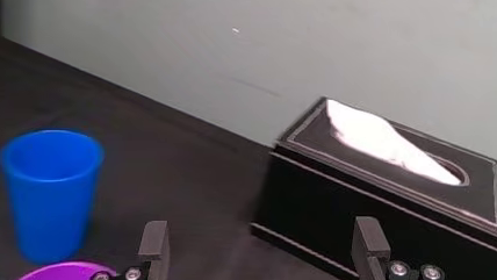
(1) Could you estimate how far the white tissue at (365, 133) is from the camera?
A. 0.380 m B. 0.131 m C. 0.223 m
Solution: A.
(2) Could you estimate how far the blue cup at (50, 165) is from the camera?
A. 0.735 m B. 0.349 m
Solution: B.
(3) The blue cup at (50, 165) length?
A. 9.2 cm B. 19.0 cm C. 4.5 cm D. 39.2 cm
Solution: A.
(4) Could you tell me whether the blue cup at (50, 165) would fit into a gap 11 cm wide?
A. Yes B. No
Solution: A.
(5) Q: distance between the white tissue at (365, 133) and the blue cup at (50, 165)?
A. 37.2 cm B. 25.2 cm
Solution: B.
